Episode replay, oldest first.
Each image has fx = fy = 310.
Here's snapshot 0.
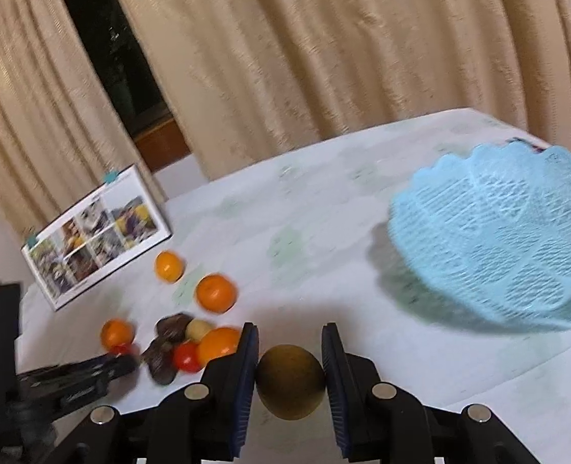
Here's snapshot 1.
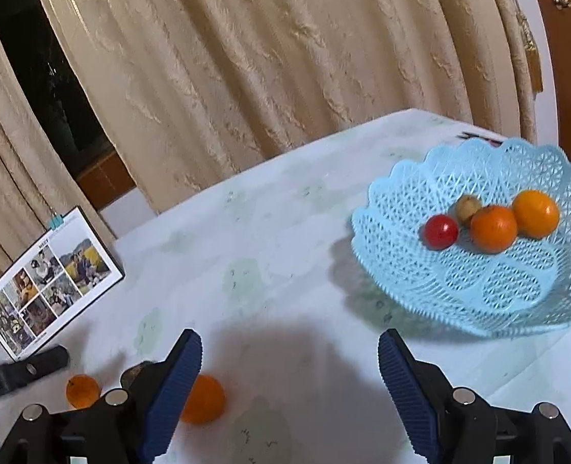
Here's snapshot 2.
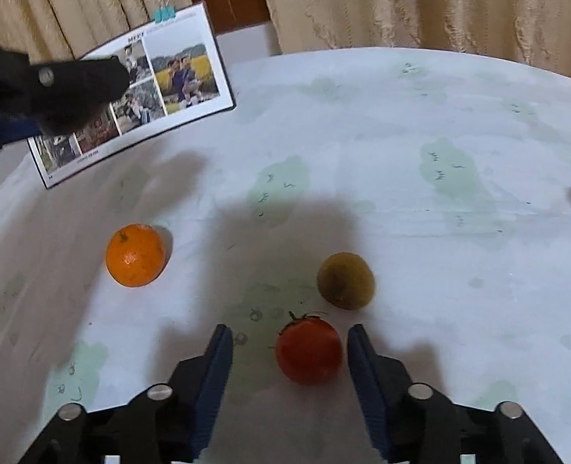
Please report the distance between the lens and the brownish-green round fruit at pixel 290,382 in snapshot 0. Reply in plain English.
Around 9.5 centimeters.
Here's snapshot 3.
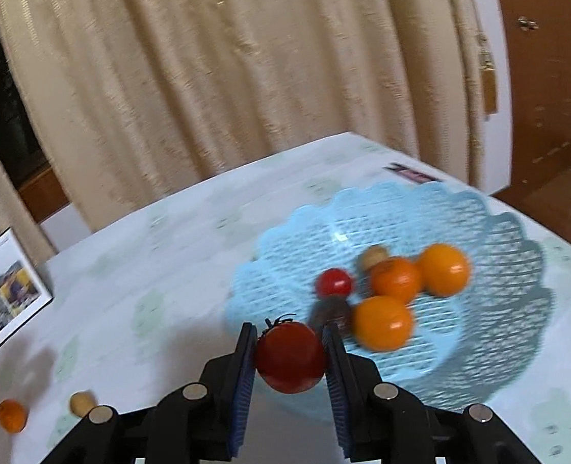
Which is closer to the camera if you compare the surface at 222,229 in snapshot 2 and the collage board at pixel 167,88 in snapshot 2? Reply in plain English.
It's the surface at 222,229 in snapshot 2.
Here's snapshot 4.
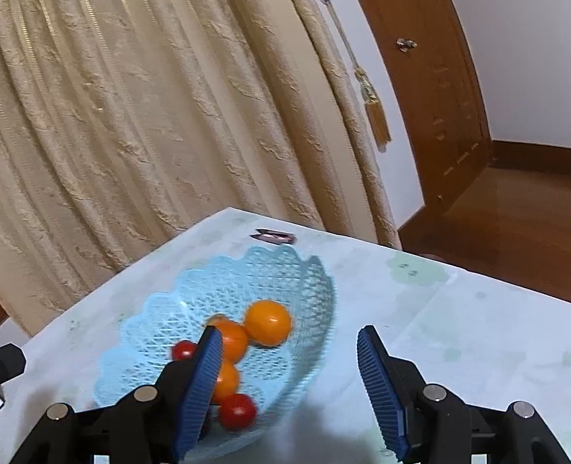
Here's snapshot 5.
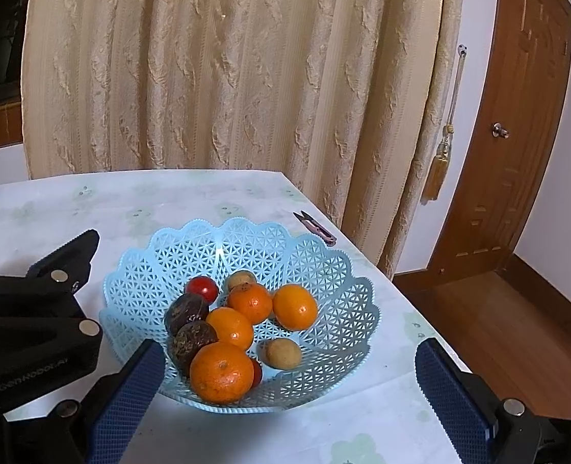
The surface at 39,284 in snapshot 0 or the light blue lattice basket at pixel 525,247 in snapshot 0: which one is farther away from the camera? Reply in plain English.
It's the surface at 39,284 in snapshot 0.
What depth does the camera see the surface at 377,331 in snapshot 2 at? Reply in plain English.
13.1 centimeters.
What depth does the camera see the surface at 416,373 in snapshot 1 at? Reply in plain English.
It's roughly 8.2 centimeters from the lens.
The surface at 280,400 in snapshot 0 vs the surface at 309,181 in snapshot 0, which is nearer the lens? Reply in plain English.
That would be the surface at 280,400 in snapshot 0.
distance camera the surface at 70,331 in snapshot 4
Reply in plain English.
It's 44.2 centimeters away.
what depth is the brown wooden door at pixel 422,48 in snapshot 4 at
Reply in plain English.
It's roughly 135.1 centimeters from the lens.
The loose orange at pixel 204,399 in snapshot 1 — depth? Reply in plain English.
Maybe 18.5 centimeters.
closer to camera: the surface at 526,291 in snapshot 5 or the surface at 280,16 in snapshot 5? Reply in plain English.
The surface at 280,16 in snapshot 5 is closest.
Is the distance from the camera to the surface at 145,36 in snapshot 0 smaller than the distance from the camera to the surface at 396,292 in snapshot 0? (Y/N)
N
